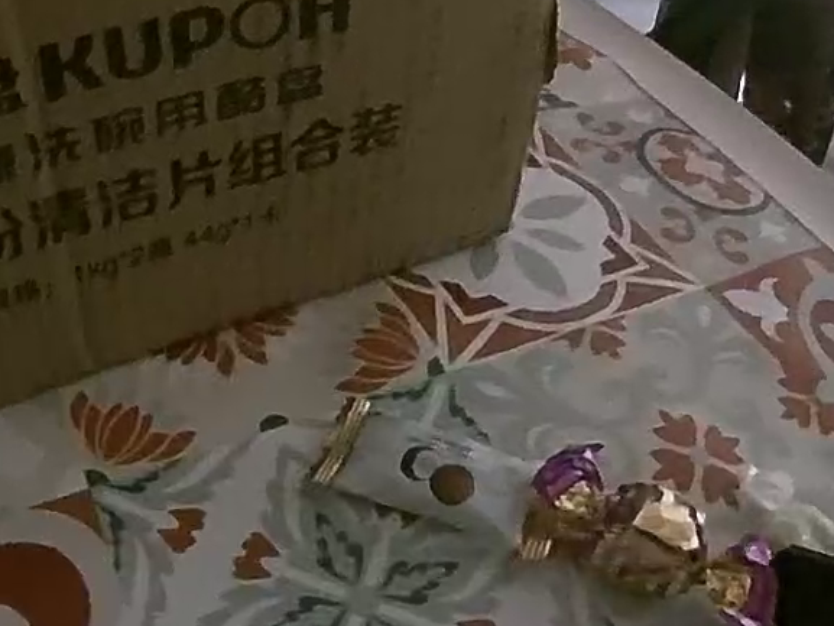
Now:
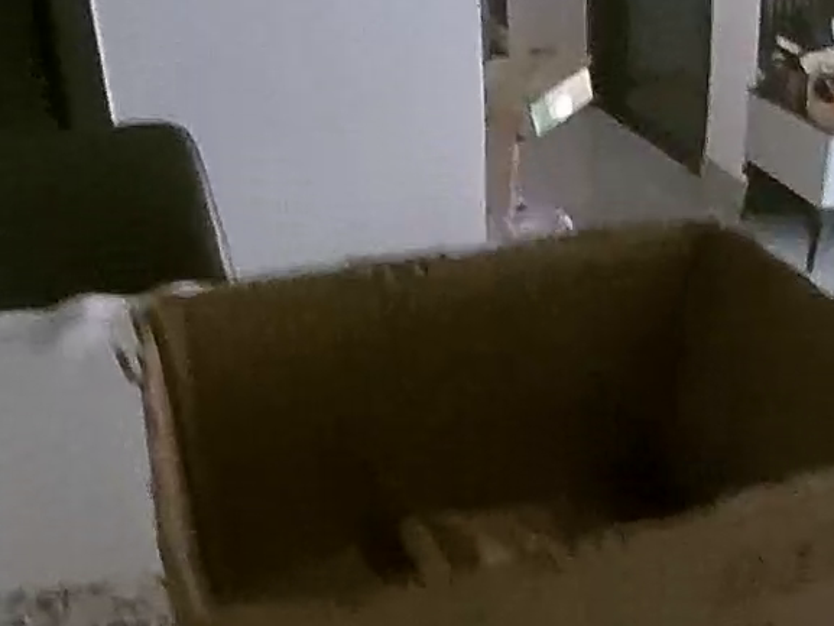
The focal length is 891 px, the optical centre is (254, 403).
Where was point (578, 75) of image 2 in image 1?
out of view
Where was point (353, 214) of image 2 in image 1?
out of view
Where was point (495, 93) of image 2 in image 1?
out of view
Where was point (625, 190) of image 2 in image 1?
out of view
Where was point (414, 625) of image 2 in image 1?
out of view
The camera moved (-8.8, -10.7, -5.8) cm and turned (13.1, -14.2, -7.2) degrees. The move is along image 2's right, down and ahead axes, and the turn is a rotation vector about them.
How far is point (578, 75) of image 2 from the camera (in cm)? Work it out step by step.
Same point in image 1: out of view, so can't triangulate
Estimated depth ≈ 187.8 cm
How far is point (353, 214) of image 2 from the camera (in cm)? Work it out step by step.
Same point in image 1: out of view, so can't triangulate
Estimated depth ≈ 147.1 cm
